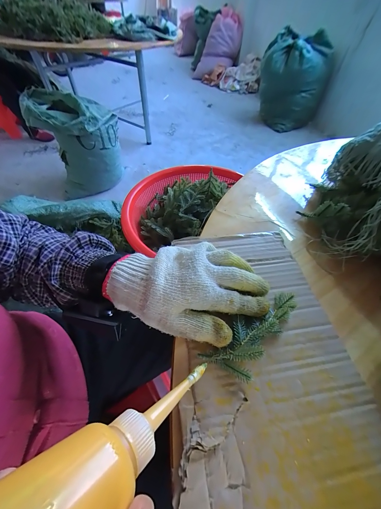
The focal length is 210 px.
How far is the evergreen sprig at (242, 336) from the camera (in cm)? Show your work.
Edges: (291, 293), (238, 379)
True size: about 10.7 cm
Size in the image = sqrt((291 - 238)^2 + (379 - 293)^2) = 101 px
Depth = focal length * true size / size in the image = 210 * 10.7 / 101 = 22.2 cm
